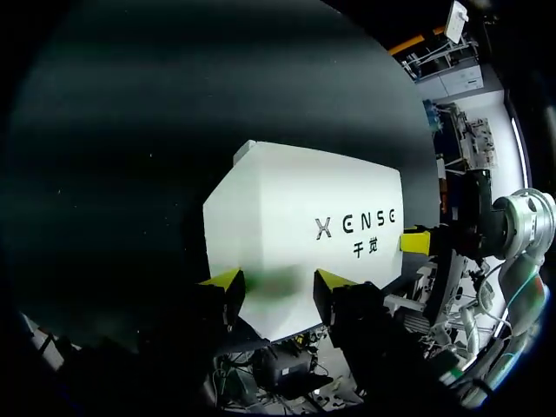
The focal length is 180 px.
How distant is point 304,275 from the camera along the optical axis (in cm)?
11.4

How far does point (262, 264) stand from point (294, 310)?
0.144ft

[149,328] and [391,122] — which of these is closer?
[149,328]

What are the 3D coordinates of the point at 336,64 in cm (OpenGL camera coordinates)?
(9.0, 22.1, -21.9)

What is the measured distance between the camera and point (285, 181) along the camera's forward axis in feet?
0.373

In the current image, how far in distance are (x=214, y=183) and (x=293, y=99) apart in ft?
0.403

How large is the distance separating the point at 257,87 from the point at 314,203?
0.423 feet

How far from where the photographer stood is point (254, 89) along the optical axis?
6.06 inches

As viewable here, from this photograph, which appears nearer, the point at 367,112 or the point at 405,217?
the point at 367,112

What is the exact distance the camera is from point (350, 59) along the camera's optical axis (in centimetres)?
24.2

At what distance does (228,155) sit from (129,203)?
90 millimetres

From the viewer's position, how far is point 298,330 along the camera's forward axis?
11.3 cm

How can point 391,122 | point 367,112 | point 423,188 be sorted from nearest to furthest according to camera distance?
point 367,112, point 391,122, point 423,188

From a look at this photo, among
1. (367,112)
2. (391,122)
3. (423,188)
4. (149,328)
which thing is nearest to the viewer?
(149,328)

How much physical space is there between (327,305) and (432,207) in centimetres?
53.6

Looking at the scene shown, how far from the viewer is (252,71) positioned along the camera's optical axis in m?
0.153

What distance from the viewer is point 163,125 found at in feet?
0.380

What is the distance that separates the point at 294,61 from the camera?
179mm

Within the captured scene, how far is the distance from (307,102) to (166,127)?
149mm

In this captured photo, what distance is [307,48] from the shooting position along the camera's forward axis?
0.633 feet

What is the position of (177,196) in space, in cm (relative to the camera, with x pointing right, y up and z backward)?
(-7.6, 0.6, -12.2)

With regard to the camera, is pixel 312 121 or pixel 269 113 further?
pixel 312 121

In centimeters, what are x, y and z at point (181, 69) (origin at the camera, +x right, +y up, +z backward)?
(-9.2, 12.7, -11.9)
